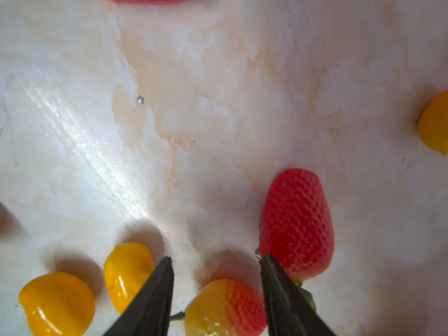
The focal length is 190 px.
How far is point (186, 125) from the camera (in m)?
0.10
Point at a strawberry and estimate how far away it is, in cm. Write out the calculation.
Position in the image: (296, 238)
Opposite edges: (260, 224), (332, 227)
Size in the image = √((332 − 260)² + (227 − 224)²) = 72 px
Physical size ≈ 3.7 cm
Depth = focal length × physical size / size in the image = 190 × 3.7 / 72 = 9.8 cm
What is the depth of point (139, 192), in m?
0.10
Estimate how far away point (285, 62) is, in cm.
9.8
